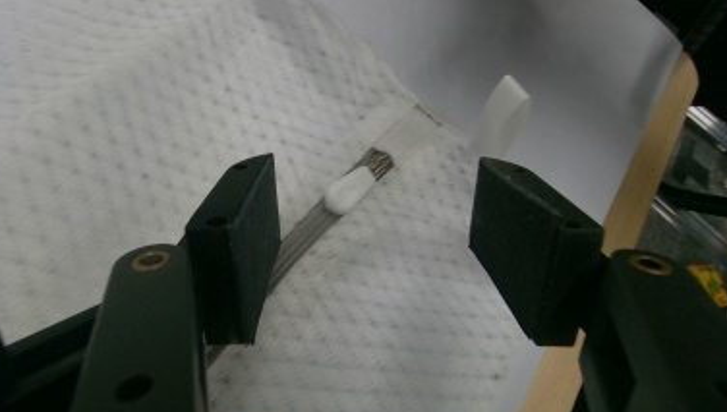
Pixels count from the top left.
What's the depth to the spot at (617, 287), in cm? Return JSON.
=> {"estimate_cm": 7.0}
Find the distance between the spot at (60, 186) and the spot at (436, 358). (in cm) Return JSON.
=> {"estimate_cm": 12.6}
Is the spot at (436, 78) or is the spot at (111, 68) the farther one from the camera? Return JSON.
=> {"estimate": "spot at (436, 78)"}
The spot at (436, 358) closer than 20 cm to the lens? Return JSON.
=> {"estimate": true}
